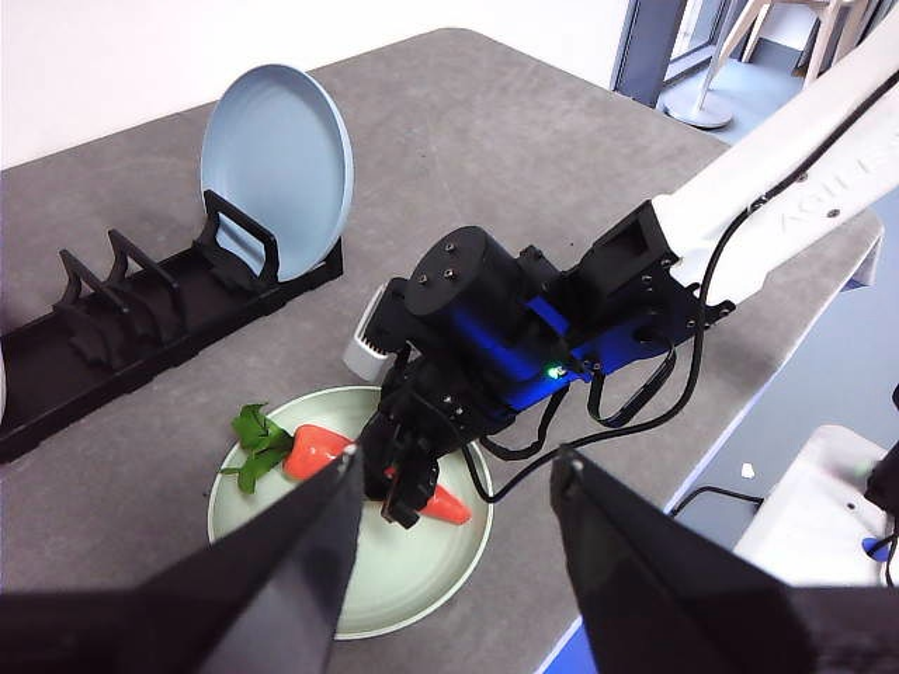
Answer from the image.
Sideways move to line up with the carrot, please. (in centimeters) Return JSON. Count right as positive. -> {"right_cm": -10.7}
Along the line the hand is pointing, how far ahead of the fingertips does the carrot lie? (in centimeters) Return JSON. -> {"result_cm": 31.9}
